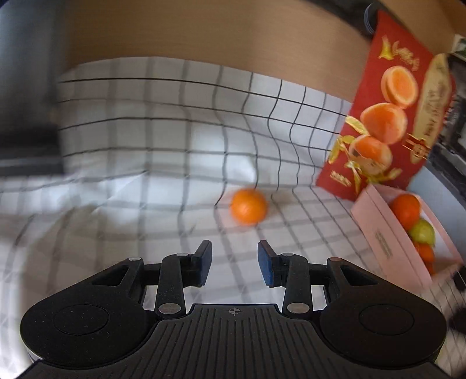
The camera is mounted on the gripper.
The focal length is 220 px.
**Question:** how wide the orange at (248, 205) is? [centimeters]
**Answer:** 4.5 cm

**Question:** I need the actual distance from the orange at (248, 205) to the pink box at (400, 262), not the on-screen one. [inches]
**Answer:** 9.1 in

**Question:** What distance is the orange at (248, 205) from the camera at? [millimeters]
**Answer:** 252 mm

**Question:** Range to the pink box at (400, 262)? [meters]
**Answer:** 0.226 m

